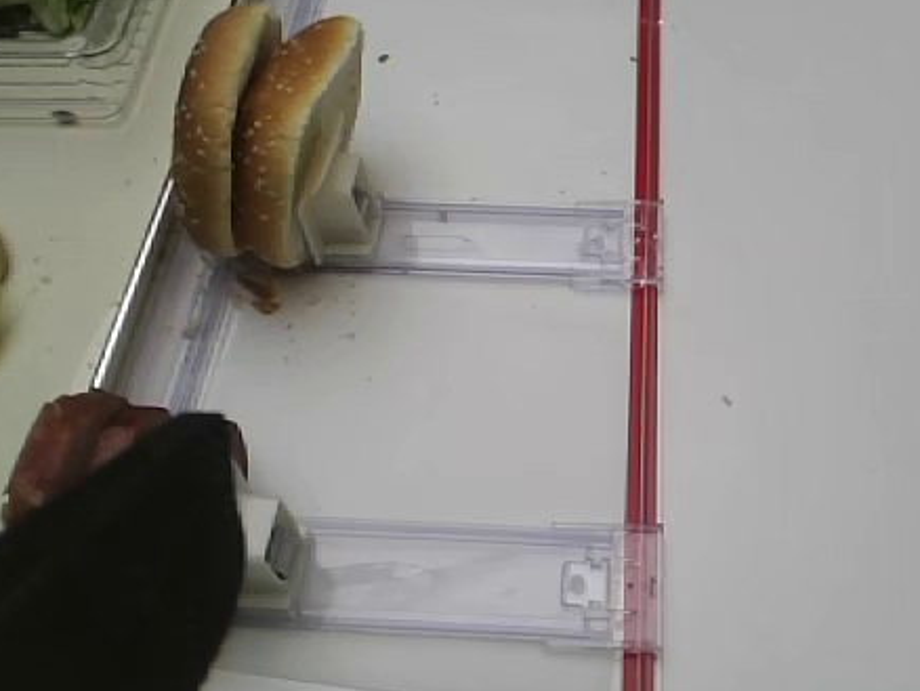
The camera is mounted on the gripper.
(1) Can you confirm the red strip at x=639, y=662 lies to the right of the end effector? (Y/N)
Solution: Y
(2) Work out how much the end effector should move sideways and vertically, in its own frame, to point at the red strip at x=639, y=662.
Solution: 14 mm right / 170 mm down
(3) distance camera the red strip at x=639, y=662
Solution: 315 mm
